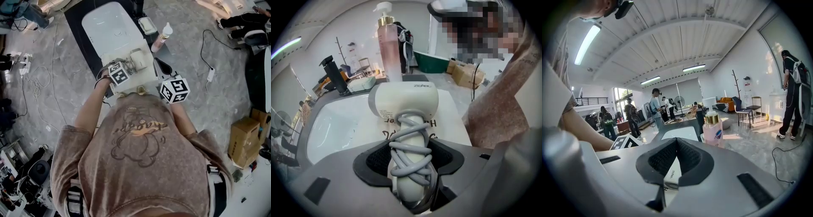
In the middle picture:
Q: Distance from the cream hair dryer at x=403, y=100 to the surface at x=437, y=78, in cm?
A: ~210 centimetres
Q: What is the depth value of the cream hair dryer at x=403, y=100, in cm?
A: ~10 centimetres
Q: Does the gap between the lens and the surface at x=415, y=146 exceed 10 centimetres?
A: nope
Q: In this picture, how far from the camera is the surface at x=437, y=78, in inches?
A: ~70 inches
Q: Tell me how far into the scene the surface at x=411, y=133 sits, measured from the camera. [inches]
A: ~4 inches
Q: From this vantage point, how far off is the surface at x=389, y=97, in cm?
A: ~11 centimetres
